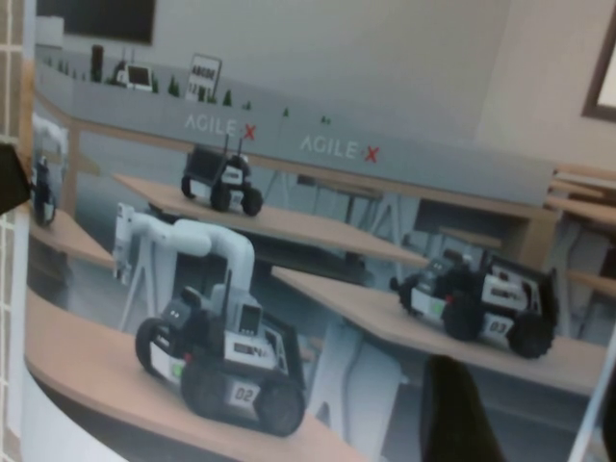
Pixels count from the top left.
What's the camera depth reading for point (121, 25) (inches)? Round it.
approx. 7 inches

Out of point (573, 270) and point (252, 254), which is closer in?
point (573, 270)

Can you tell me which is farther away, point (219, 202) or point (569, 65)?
point (219, 202)

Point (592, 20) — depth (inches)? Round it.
approx. 5 inches

